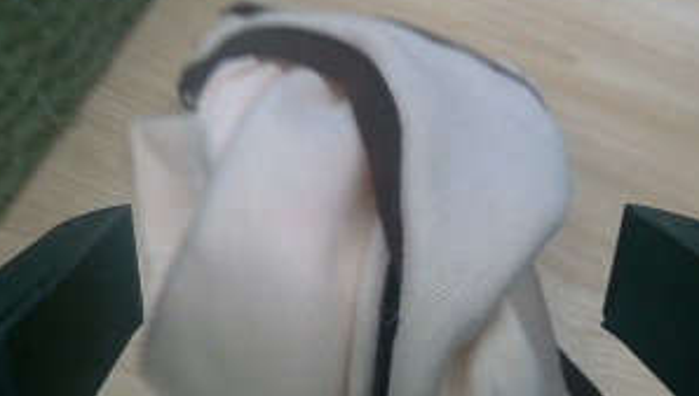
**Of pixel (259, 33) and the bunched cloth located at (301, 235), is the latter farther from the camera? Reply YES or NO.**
NO

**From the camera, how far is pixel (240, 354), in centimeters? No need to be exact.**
8cm

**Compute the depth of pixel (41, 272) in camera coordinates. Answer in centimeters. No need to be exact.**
7cm

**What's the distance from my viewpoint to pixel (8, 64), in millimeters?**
143mm

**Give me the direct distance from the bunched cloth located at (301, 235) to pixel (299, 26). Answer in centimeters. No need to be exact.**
7cm

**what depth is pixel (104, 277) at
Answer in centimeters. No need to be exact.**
8cm

